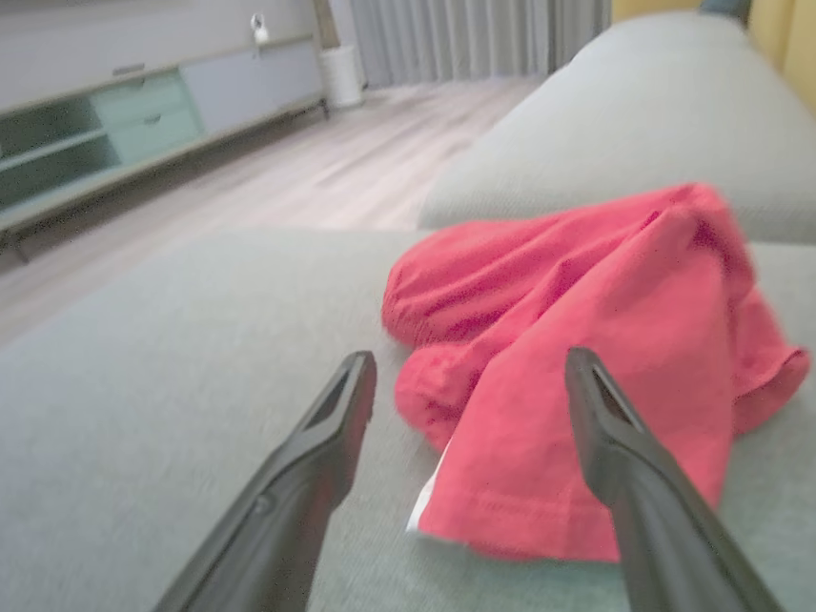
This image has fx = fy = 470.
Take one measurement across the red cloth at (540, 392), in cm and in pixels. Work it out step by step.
Actual size: about 17.4 cm
Opposite edges: (402, 416), (796, 348)
Size in the image = sqrt((796 - 402)^2 + (416 - 348)^2) = 400 px
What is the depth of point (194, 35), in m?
2.51
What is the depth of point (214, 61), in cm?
225.2
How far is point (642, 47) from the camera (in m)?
1.38
